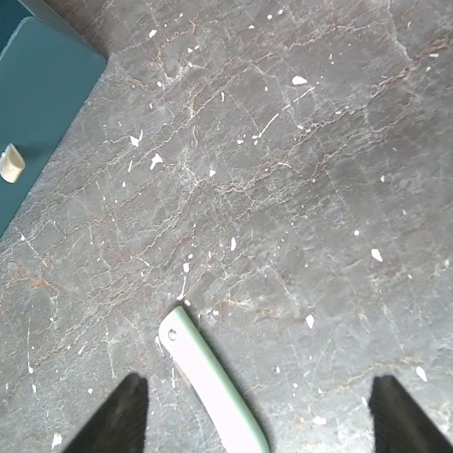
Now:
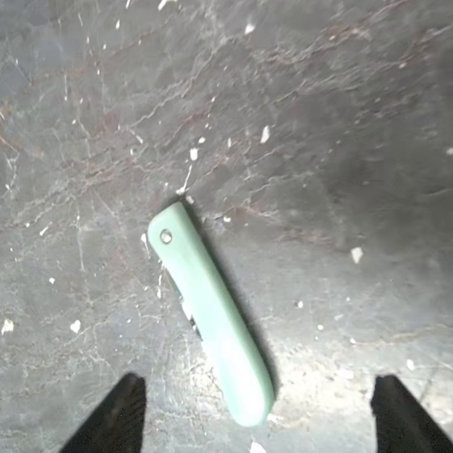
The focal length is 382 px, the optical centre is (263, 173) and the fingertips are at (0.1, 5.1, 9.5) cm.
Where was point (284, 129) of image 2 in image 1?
[245, 237]
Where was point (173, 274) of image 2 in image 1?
[182, 365]
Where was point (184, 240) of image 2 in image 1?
[187, 335]
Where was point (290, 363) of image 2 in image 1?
[278, 421]
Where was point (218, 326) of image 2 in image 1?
[220, 400]
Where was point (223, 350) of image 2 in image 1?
[226, 419]
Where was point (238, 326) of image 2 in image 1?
[235, 397]
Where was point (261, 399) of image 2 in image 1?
out of view
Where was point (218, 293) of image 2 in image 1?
[217, 372]
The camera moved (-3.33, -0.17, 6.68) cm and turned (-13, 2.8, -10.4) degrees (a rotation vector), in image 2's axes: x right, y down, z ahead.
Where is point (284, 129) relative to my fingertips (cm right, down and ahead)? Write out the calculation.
Same point in image 1: (245, 237)
Lens distortion: small
Without the rotation = (245, 237) rotated by (13, -2.8, 10.4) degrees = (223, 144)
Parallax in x = 223 - 284 = -61 px
Pixels from centre = 223 - 263 = -40 px
Depth = (focal length * move right - pixels from centre * move ahead) / parallax = (382 * (-3.33) - (-40) * 6.68) / (-61) = (-1272.06 - (-267.2)) / (-61) = -1004.86 / (-61) = 16.5 cm
Right of the camera = (x - centre x) * depth / focal length = (284 - 263) * 16.5 / 382 = 0.9 cm
Down from the camera = (y - centre y) * depth / focal length = (129 - 173) * 16.5 / 382 = -1.9 cm
Offset = (right, down, depth) - fingertips = (0.9, -1.9, 16.5) - (0.1, 5.1, 9.5) = (0.8, -7.0, 7.0) cm
Between the fingers? no
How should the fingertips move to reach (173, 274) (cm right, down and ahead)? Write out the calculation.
Same point in image 1: (182, 365)
Lens distortion: small
Without the rotation = (182, 365) rotated by (13, -2.8, 10.4) degrees = (146, 250)
Parallax in x = 146 - 173 = -27 px
Pixels from centre = 146 - 263 = -117 px
Depth = (focal length * move right - pixels from centre * move ahead) / parallax = (382 * (-3.33) - (-117) * 6.68) / (-27) = (-1272.06 - (-781.56)) / (-27) = -490.5 / (-27) = 18.2 cm
Right of the camera ≈ -4.2 cm
Down from the camera ≈ 4.5 cm
Offset = (right, down, depth) - fingertips = (-4.2, 4.5, 18.2) - (0.1, 5.1, 9.5) = (-4.3, -0.6, 8.7) cm
Between the fingers? no
